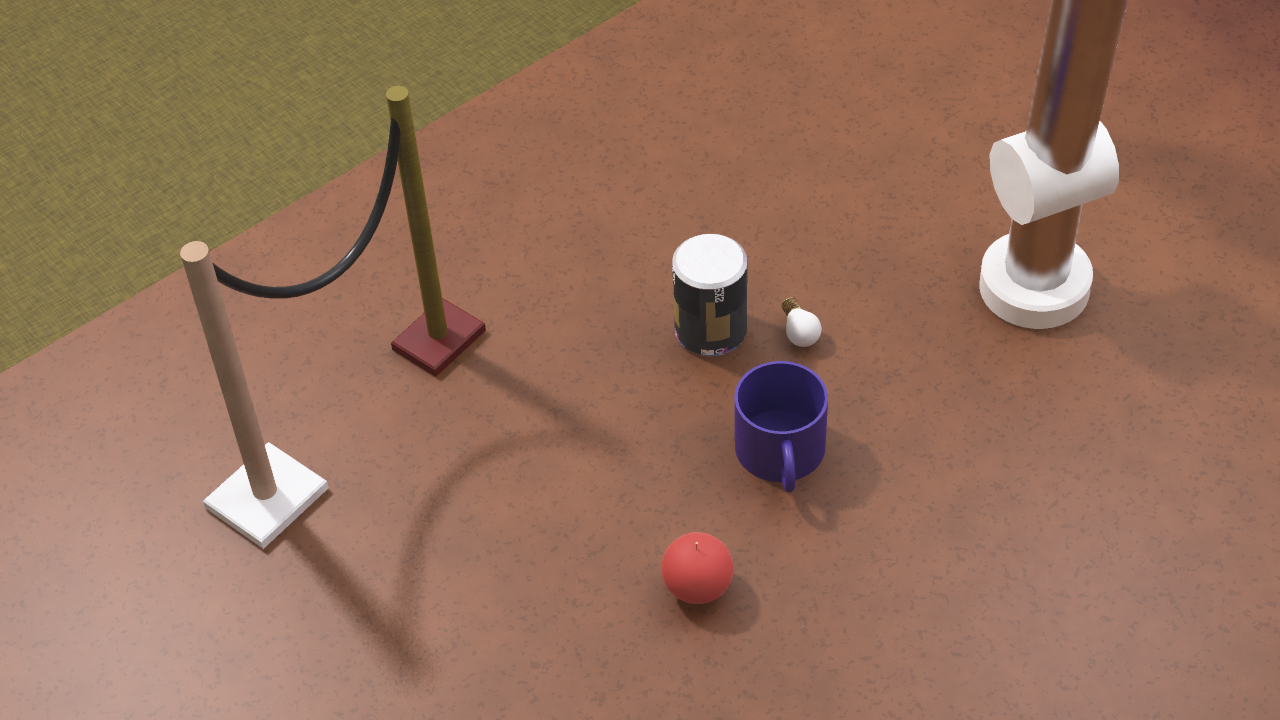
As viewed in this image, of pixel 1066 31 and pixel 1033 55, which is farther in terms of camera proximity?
pixel 1033 55

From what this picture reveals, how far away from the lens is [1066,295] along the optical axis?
6.927 ft

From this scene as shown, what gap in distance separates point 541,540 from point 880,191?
571 millimetres

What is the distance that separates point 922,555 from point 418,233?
1.864ft

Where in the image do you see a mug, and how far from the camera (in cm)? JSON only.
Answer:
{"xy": [780, 422], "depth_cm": 206.0}

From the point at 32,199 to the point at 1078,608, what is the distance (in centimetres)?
202.3

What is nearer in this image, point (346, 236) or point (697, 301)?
point (697, 301)

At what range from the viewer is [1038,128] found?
1957 millimetres

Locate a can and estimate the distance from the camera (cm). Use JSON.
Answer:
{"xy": [710, 294], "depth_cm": 204.5}

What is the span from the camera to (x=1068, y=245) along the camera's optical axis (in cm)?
207.6

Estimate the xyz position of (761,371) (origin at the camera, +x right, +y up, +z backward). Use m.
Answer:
(0.117, -0.011, -2.018)

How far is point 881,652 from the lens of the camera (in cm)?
189.3

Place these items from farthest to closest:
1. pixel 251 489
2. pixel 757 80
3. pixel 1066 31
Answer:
pixel 757 80 > pixel 251 489 > pixel 1066 31

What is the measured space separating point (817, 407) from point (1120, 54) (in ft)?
2.134

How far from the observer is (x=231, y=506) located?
2.006 m

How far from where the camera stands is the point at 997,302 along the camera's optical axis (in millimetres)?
2125

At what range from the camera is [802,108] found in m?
2.349

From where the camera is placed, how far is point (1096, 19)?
182.5cm

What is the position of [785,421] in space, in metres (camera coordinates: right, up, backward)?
(0.143, -0.061, -2.061)
